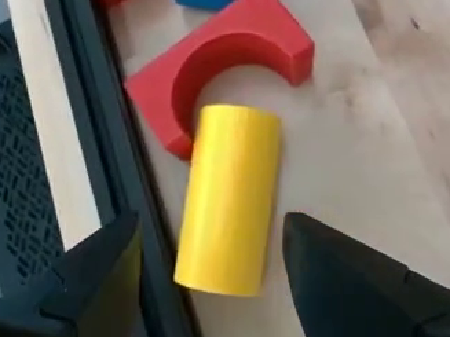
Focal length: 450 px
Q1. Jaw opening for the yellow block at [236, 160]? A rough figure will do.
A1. 28 mm

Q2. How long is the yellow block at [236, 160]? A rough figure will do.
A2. 59 mm

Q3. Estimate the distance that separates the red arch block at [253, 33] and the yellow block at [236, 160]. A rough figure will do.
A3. 43 mm

